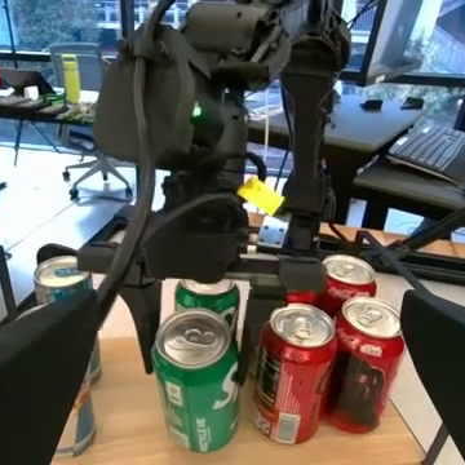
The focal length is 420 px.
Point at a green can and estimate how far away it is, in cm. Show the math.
Position in the image: (194, 348)
Endpoints: (158, 381), (234, 381)
Size in the image = 234 - 158 = 76 px
True size ≈ 5.5 cm
Depth = focal length * true size / size in the image = 420 * 5.5 / 76 = 30.4 cm
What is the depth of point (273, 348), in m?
0.342
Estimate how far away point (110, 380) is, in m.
0.445
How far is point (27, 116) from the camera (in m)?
2.144
